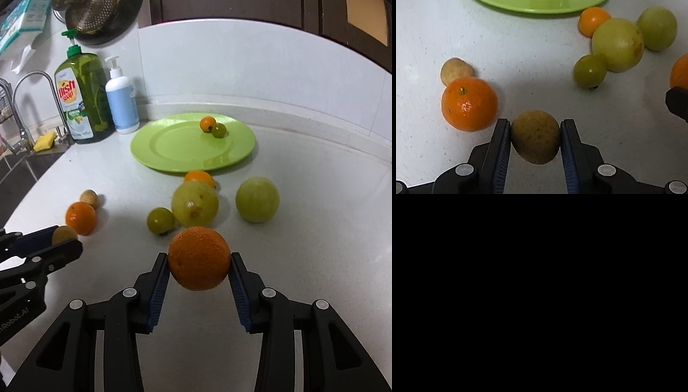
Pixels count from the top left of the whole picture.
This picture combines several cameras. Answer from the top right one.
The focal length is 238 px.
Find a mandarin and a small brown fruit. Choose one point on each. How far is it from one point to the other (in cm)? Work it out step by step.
Mandarin: pixel (470, 103), depth ~ 15.6 cm
Small brown fruit: pixel (534, 138), depth ~ 10.8 cm
Offset across the image ~ 4.5 cm
Depth offset = 15.6 - 10.8 = 4.8 cm
Straight-line distance = sqrt(offset across the image**2 + depth offset**2) = sqrt(4.5**2 + 4.8**2) = 6.6 cm
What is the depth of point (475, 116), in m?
0.157
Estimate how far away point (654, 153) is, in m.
0.170
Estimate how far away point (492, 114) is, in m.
0.168
